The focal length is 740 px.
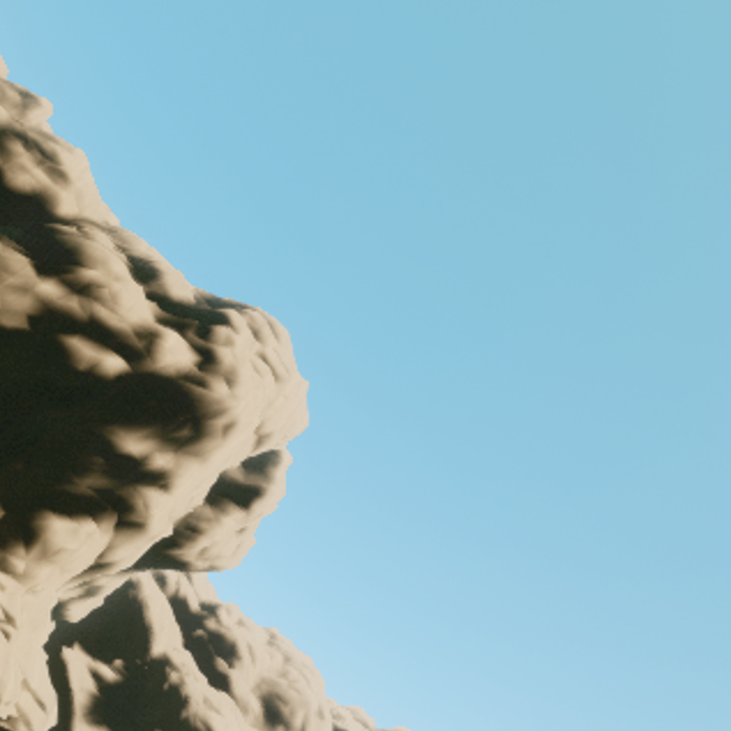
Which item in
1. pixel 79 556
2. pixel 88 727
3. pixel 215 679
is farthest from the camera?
pixel 215 679

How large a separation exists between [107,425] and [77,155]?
52.9 ft

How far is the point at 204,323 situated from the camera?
2849cm

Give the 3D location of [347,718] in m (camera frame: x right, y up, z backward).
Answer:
(-2.36, -30.51, -68.05)

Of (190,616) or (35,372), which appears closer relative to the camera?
(35,372)

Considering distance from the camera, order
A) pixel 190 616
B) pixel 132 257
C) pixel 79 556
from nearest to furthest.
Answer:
pixel 79 556
pixel 132 257
pixel 190 616

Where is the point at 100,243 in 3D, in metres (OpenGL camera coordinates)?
(-10.16, 4.65, -26.50)

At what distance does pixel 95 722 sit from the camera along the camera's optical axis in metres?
37.9

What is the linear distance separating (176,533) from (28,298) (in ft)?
42.6

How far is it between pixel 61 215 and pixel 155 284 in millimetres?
6073

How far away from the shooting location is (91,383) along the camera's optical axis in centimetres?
2277

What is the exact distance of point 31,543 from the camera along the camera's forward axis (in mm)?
21281

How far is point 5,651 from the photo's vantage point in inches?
750

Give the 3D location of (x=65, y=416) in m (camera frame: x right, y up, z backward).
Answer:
(-9.59, -1.55, -22.49)

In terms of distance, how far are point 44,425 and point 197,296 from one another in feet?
34.2

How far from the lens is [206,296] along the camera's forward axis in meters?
32.6

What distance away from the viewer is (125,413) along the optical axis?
23503 millimetres

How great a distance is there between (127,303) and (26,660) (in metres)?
11.4

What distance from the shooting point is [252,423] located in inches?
1059

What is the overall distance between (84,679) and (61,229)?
2574cm

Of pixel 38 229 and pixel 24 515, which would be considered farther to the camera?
pixel 38 229

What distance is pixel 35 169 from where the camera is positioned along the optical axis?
1162 inches

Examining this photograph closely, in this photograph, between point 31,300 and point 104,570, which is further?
point 104,570
